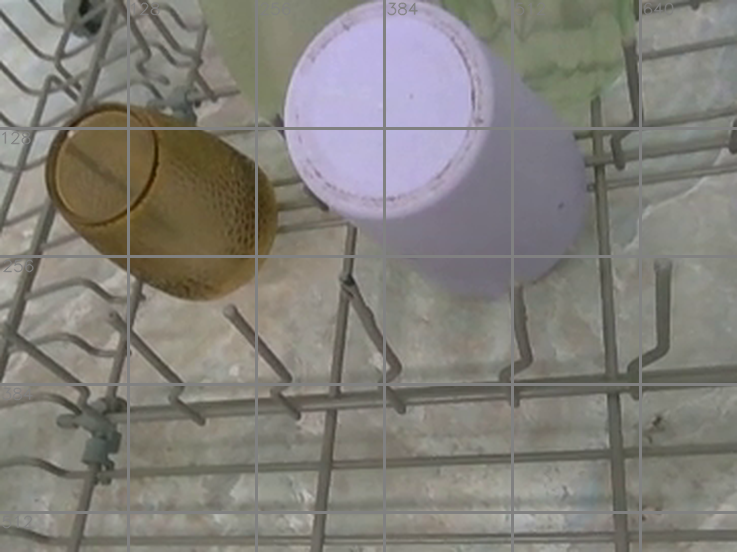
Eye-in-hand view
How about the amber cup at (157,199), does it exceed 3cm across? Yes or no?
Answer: Yes.
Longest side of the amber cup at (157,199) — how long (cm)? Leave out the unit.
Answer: 9.7
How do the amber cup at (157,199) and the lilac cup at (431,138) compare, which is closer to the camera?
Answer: lilac cup
